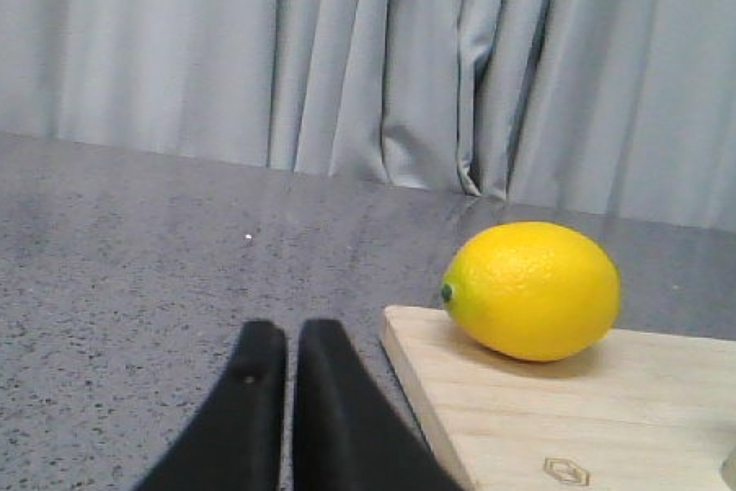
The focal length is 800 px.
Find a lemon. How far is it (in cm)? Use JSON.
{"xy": [531, 287], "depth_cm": 36.5}
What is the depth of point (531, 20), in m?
0.73
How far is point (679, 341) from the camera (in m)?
0.45
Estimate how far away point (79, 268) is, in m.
0.47
